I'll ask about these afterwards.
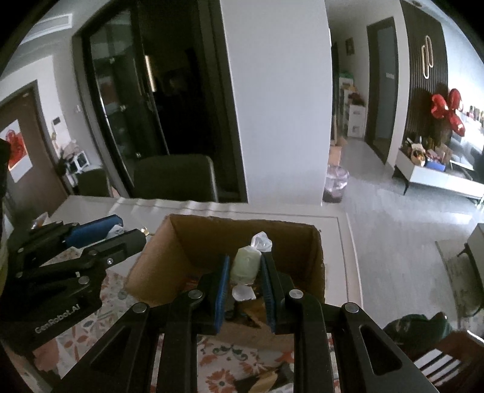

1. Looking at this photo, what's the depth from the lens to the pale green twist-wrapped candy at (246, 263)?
4.7 inches
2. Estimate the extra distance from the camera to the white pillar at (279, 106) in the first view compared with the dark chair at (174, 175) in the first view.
15.4 inches
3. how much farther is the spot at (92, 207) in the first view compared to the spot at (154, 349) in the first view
22.8 inches
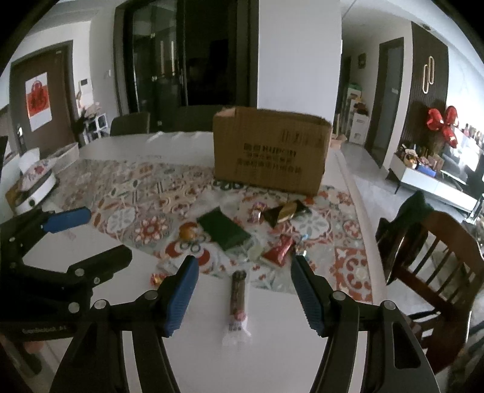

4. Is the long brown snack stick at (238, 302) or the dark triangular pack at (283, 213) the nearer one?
the long brown snack stick
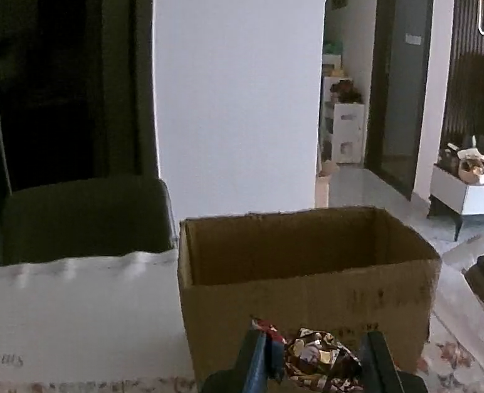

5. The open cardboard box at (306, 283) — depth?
11.5 inches
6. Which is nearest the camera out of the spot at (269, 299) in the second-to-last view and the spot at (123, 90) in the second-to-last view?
the spot at (269, 299) in the second-to-last view
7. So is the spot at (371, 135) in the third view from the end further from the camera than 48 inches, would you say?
yes
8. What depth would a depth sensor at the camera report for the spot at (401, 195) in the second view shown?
65.9 inches
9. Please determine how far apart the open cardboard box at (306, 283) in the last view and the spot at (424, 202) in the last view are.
100.4 inches
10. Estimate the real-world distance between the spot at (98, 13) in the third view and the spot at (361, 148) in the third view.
110.7 inches
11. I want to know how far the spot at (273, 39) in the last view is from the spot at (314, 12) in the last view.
7.1 inches
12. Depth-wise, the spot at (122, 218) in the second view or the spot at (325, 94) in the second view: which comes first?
the spot at (122, 218) in the second view
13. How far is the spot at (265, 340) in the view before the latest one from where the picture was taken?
6.9 inches
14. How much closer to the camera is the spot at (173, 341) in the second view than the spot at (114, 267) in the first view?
8.6 inches
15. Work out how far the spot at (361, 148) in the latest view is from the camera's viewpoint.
139.9 inches
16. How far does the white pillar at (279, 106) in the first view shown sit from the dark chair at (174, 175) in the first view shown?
30.3 inches
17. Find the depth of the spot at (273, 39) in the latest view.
50.2 inches
